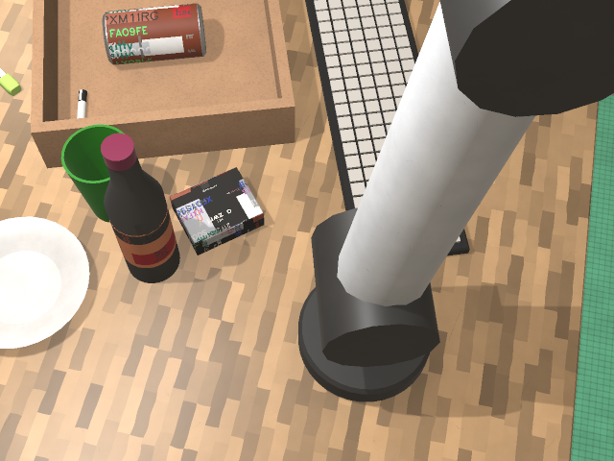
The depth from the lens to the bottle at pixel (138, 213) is 847 mm.
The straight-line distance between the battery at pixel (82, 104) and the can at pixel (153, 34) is 124 mm.
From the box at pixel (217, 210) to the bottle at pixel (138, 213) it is 155 mm.
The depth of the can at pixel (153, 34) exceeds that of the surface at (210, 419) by 161 mm.
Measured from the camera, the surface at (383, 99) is 1083 mm away.
